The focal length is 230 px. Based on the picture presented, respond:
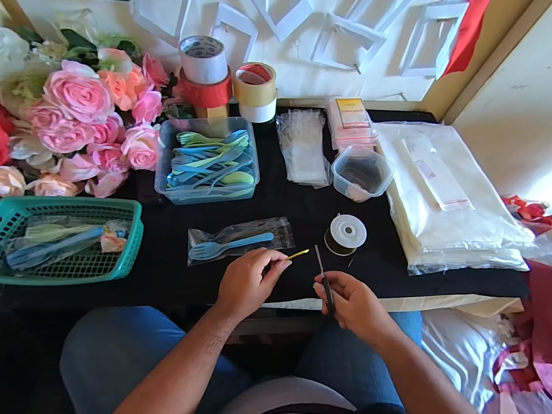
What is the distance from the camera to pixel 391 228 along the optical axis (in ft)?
1.590

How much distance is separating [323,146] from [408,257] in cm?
32.9

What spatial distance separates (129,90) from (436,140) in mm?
707

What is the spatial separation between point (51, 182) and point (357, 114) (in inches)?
26.81

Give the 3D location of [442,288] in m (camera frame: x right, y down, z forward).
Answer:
(0.319, 0.156, 0.449)

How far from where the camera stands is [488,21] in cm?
57.7

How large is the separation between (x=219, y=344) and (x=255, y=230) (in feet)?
0.678

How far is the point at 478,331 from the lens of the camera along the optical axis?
2.682 feet

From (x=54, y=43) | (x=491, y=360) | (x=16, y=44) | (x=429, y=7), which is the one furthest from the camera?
(x=491, y=360)

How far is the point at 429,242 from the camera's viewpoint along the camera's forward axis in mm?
447

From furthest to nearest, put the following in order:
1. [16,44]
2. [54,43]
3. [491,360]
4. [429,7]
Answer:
1. [491,360]
2. [429,7]
3. [54,43]
4. [16,44]

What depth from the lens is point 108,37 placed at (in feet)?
1.489

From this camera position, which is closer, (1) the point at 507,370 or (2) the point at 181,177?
(2) the point at 181,177

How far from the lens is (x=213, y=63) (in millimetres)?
460

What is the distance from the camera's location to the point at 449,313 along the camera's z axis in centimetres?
83.0

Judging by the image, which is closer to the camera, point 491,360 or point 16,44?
point 16,44

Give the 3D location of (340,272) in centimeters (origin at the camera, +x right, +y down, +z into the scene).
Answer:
(11.1, 11.3, 40.2)

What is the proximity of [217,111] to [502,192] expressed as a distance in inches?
52.47

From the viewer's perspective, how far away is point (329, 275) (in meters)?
0.409

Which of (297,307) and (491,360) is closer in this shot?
(297,307)

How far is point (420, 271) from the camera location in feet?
1.502

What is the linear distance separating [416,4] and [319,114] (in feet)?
0.932

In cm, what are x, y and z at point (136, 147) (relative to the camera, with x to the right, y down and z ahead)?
(-28.1, -12.0, 47.1)
